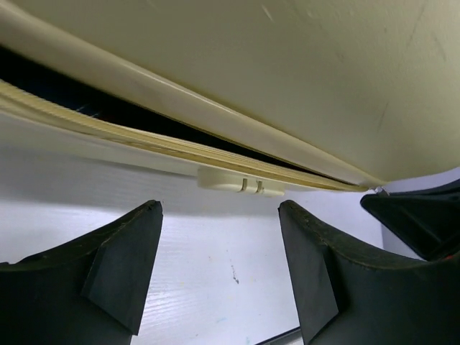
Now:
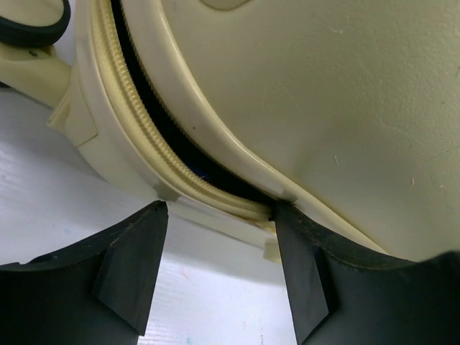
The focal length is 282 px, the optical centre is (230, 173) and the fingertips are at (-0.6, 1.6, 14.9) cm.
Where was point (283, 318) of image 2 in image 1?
[253, 245]
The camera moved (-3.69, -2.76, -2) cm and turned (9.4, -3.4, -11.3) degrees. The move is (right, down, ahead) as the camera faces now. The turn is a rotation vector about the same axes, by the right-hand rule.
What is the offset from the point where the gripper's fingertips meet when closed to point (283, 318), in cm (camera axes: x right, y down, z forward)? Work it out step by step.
Same point in image 1: (253, 245)
Lens distortion: small
Without the rotation = (253, 245) rotated by (-9.4, 3.4, 11.3) degrees = (251, 302)
Shift in x = 251 - 283 = -32 px
Pixels from centre = 251 - 230 = 21 px
Depth = (focal length · move right - pixels from centre · move ahead) / shift = (282 · (-3.69) - 21 · (-2)) / (-32) = (-1040.58 - (-42)) / (-32) = -998.58 / (-32) = 31.2 cm
Right of the camera ≈ 5.9 cm
Down from the camera ≈ 16.4 cm
Offset = (right, down, depth) - fingertips = (5.9, 16.4, 31.2) - (-0.6, 1.6, 14.9) = (6.5, 14.8, 16.3) cm
Between the fingers? no
